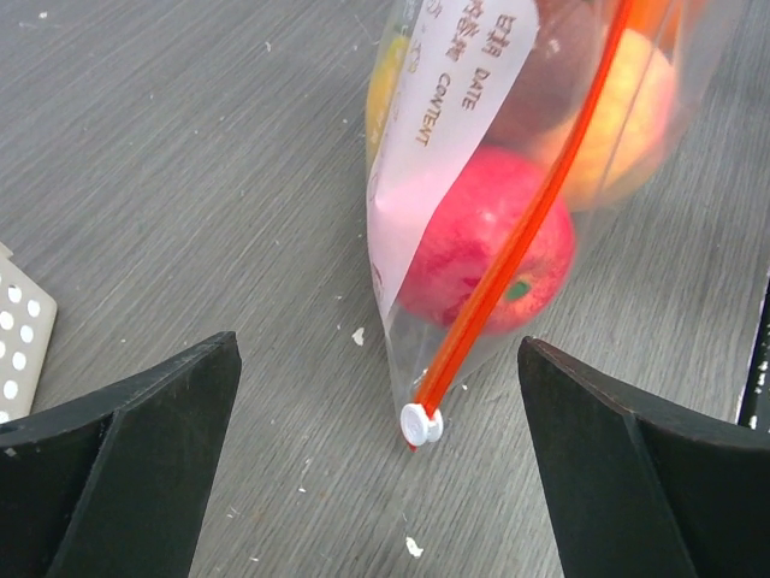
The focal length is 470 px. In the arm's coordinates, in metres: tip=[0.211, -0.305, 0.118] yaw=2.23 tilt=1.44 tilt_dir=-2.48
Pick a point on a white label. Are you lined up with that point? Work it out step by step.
White label: at (472, 45)
Spot straight below the gripper: (385, 433)
Error right in the picture ≈ 0.030 m
Error up in the picture ≈ 0.078 m
Picture right, in the arm's axes = (cos(yaw), sin(yaw)) = (cos(2.23), sin(2.23)) = (-0.612, 0.790)
Picture up, in the arm's axes = (-sin(yaw), cos(yaw)) = (-0.790, -0.612)
Move = error right * picture right + error up * picture up = 0.030 * (-0.612, 0.790) + 0.078 * (-0.790, -0.612) = (-0.080, -0.024) m
New position = tip + move = (0.211, -0.305) + (-0.080, -0.024) = (0.131, -0.329) m
Distance to move = sqrt((-0.080)^2 + (-0.024)^2) = 0.084 m
Lined up (within 0.02 m)? 0.084 >= 0.02, so no
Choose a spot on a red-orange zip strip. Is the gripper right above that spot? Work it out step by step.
Red-orange zip strip: at (477, 310)
Spot straight below the gripper: (385, 433)
Error right in the picture ≈ 0.034 m
Error up in the picture ≈ 0.016 m
Picture right, in the arm's axes = (cos(yaw), sin(yaw)) = (cos(2.23), sin(2.23)) = (-0.612, 0.790)
Picture up, in the arm's axes = (-sin(yaw), cos(yaw)) = (-0.790, -0.612)
Move = error right * picture right + error up * picture up = 0.034 * (-0.612, 0.790) + 0.016 * (-0.790, -0.612) = (-0.033, 0.017) m
New position = tip + move = (0.211, -0.305) + (-0.033, 0.017) = (0.178, -0.288) m
Distance to move = sqrt((-0.033)^2 + 0.017^2) = 0.037 m
Lined up (within 0.02 m)? 0.037 >= 0.02, so no
